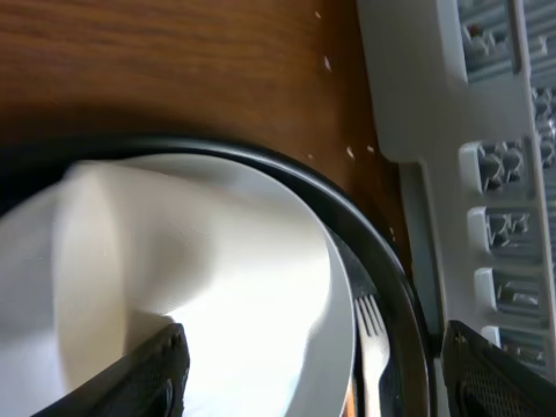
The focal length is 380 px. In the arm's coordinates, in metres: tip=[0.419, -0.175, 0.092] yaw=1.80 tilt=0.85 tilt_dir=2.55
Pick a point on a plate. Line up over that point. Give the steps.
Plate: pixel (6, 370)
Where the gripper would land: (173, 295)
Error right in the image: about -0.058 m
Error up in the image: about -0.021 m
Image right, in the arm's axes = (cos(yaw), sin(yaw)) = (cos(1.80), sin(1.80)) = (-0.227, 0.974)
Image up, in the arm's axes = (-sin(yaw), cos(yaw)) = (-0.974, -0.227)
Move = error right * image right + error up * image up = -0.058 * (-0.227, 0.974) + (-0.021) * (-0.974, -0.227) = (0.034, -0.052) m
New position = tip + move = (0.419, -0.175) + (0.034, -0.052) = (0.453, -0.227) m
Distance to move = sqrt(0.034^2 + (-0.052)^2) = 0.062 m
Lined up to begin with (within 0.02 m)? 0.062 >= 0.02, so no
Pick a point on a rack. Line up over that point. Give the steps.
Rack: pixel (503, 108)
Where the gripper would land: (173, 295)
Error right in the image: about 0.153 m
Error up in the image: about 0.103 m
Image right, in the arm's axes = (cos(yaw), sin(yaw)) = (cos(1.80), sin(1.80)) = (-0.227, 0.974)
Image up, in the arm's axes = (-sin(yaw), cos(yaw)) = (-0.974, -0.227)
Move = error right * image right + error up * image up = 0.153 * (-0.227, 0.974) + 0.103 * (-0.974, -0.227) = (-0.135, 0.126) m
New position = tip + move = (0.419, -0.175) + (-0.135, 0.126) = (0.284, -0.049) m
Distance to move = sqrt((-0.135)^2 + 0.126^2) = 0.185 m
Lined up to begin with (within 0.02 m)? 0.185 >= 0.02, so no
